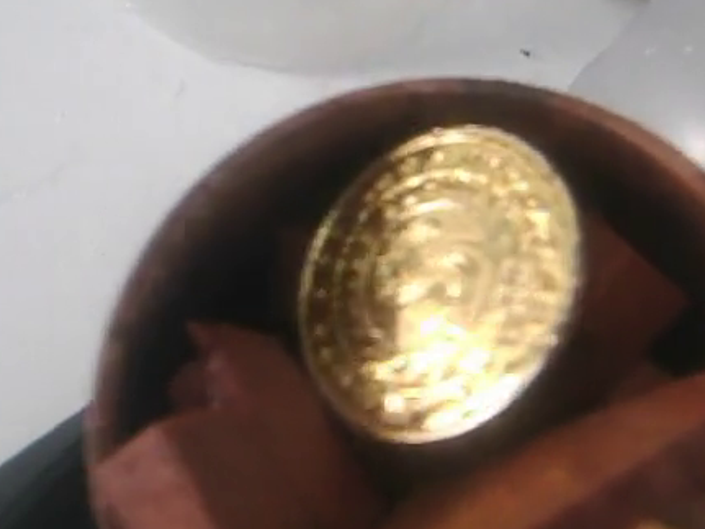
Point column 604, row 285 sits 0.078 m from the camera.
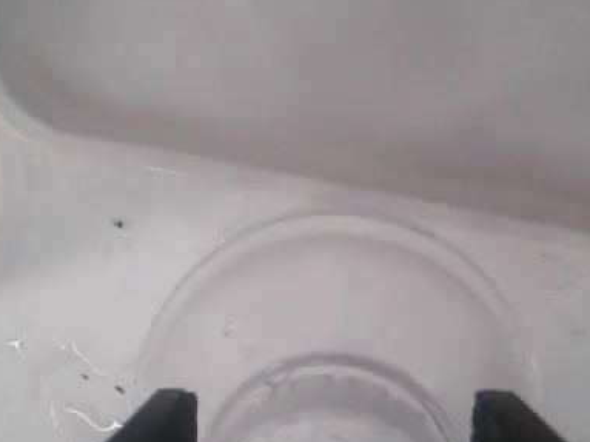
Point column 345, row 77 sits 0.207 m from the camera.
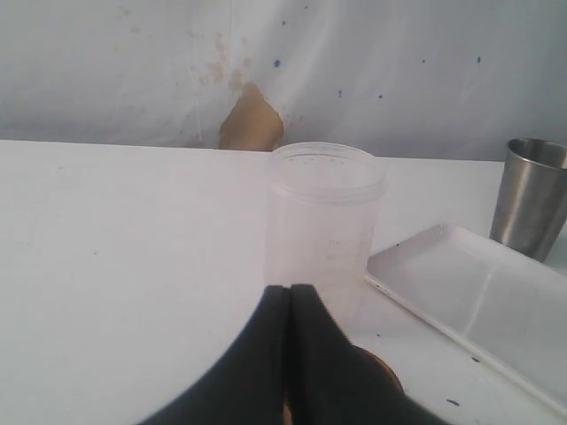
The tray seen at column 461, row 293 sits 0.428 m from the camera.
